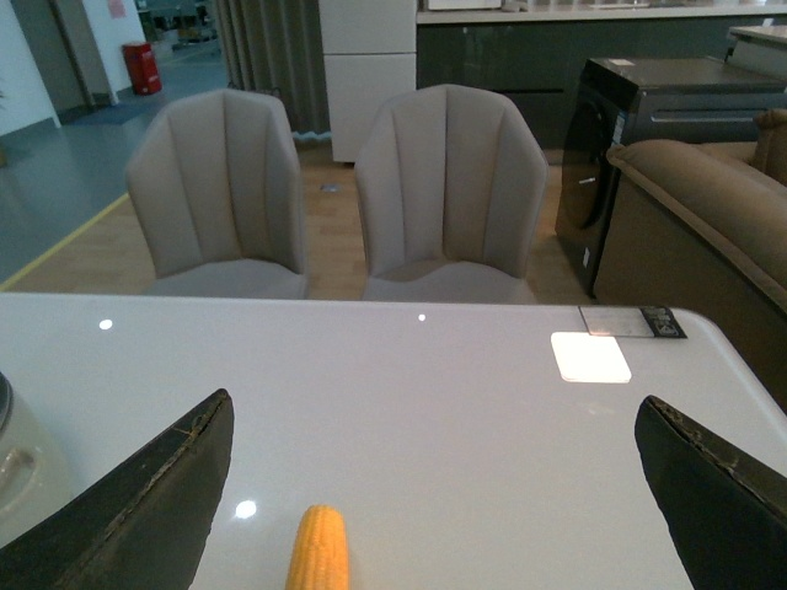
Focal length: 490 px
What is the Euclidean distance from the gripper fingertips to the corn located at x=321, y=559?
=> 32.9 centimetres
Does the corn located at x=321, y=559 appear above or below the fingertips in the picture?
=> below
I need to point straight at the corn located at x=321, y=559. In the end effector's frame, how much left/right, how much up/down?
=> left: 6.4 centimetres / down: 28.8 centimetres
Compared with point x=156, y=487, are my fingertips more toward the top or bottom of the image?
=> top
